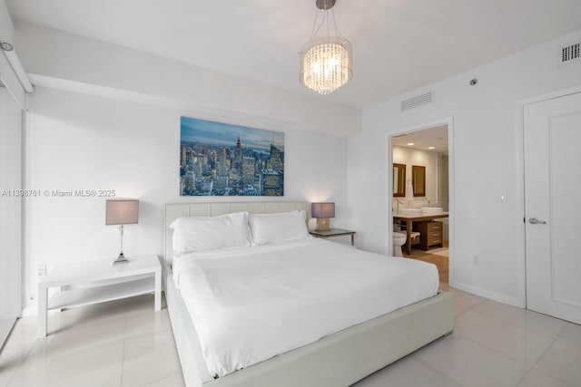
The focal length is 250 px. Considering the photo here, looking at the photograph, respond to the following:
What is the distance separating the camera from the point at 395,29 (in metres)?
2.32

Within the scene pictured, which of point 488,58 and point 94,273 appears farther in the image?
point 488,58

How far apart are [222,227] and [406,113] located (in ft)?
10.1

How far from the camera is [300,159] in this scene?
424 centimetres

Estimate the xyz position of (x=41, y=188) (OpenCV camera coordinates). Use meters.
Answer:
(-2.50, -0.05, 2.56)

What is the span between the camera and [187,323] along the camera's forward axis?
5.30ft

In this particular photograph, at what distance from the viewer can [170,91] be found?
2.83 metres

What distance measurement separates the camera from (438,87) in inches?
134

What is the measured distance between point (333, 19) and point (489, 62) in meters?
2.05

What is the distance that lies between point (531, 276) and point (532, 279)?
0.03m

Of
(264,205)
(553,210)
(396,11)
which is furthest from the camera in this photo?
(264,205)

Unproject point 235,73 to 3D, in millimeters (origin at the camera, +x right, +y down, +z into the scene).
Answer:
(-679, -1482, 3152)

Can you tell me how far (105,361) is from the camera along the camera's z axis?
6.06 ft

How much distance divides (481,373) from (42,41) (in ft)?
14.5

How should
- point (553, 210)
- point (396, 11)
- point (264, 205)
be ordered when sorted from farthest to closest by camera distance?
point (264, 205)
point (553, 210)
point (396, 11)

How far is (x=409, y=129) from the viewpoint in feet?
12.3

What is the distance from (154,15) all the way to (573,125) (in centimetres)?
392

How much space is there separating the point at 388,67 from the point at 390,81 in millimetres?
401

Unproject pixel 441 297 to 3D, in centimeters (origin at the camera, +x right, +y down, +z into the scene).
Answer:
(124, 86, 209)

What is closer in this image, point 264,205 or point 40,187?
point 40,187

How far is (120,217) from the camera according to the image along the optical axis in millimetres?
2617

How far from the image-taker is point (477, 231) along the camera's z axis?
3.07 m

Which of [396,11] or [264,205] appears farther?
[264,205]
